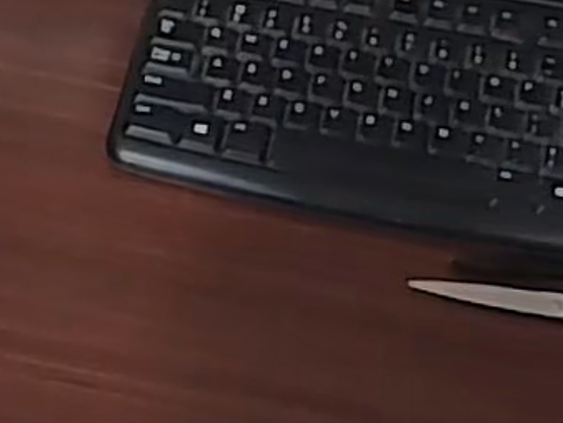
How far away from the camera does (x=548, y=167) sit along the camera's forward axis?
0.564 meters

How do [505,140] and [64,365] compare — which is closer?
[64,365]

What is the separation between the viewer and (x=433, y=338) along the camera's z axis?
522mm

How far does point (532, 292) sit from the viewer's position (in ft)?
1.786

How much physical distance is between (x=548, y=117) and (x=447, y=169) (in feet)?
0.213

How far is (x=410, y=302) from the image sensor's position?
1.751 ft

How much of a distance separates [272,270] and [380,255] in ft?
0.187

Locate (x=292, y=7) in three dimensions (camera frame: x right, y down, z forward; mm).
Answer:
(6, -115, 601)

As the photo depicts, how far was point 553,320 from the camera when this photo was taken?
0.536m

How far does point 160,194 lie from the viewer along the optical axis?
54.7cm

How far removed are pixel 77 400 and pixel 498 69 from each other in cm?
28.8

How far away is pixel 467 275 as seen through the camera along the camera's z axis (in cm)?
54.7

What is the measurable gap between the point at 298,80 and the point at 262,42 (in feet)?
0.104

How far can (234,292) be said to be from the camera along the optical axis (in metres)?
0.520

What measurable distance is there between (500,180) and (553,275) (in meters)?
0.055

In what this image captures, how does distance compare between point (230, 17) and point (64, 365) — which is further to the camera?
point (230, 17)

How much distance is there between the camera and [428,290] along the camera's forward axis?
1.773 feet

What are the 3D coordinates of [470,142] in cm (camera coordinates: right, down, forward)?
(9.9, -3.7, 56.8)

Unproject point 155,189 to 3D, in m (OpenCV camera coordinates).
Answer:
(-0.065, -0.012, 0.548)

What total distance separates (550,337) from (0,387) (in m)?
0.263
